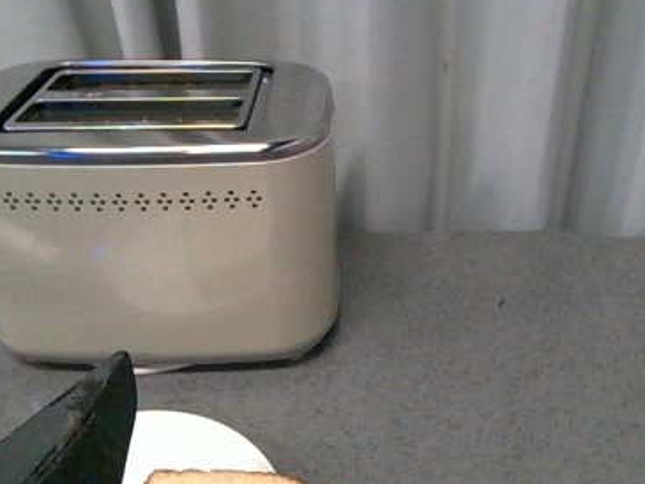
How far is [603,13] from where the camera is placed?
58.8 centimetres

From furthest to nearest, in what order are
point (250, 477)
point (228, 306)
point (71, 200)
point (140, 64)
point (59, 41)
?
point (59, 41), point (140, 64), point (228, 306), point (71, 200), point (250, 477)

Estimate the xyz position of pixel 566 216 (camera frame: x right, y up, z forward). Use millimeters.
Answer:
(245, 26, 695)

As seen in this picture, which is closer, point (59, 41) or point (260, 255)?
point (260, 255)

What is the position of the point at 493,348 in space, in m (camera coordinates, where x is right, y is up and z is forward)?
(0.128, -0.079, 0.522)

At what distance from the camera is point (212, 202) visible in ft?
1.40

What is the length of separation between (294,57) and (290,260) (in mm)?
255

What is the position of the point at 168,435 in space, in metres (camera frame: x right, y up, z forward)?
(-0.096, -0.121, 0.450)

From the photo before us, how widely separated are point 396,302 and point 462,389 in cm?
10.8

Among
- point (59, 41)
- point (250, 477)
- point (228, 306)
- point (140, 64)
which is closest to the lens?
point (250, 477)

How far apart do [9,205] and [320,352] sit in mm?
234

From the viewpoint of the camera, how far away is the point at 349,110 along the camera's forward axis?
628 millimetres

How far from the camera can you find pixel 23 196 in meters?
0.43

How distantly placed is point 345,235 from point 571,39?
266 millimetres

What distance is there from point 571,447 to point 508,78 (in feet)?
1.04

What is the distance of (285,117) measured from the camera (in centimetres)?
44.3

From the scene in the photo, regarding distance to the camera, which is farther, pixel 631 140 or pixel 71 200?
pixel 631 140

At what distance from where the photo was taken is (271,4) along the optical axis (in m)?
0.61

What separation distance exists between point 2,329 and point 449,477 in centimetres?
31.7

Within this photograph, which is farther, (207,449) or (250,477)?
(207,449)

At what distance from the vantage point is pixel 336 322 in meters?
0.56

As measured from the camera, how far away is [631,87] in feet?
2.00

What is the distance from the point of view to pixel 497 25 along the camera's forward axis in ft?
1.92
